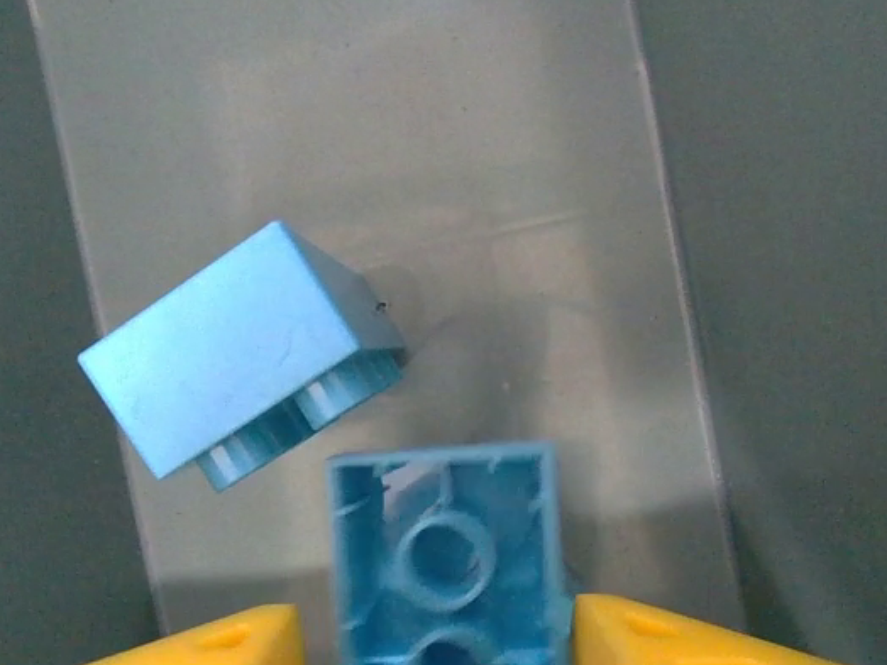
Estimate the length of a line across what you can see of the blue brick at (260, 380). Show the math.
True size ≈ 2.5 cm
Opposite edges: (193, 278), (300, 441)
Size in the image = √((300 - 193)² + (441 - 278)²) = 195 px
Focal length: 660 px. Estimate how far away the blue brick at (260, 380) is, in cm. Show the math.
Depth = focal length × true size / size in the image = 660 × 2.5 / 195 = 8.5 cm
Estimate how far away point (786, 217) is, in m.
0.097
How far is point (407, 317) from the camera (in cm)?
14.3
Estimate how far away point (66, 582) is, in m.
0.122
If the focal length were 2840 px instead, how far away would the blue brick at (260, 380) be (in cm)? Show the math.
Depth = focal length × true size / size in the image = 2840 × 2.5 / 195 = 36.4 cm
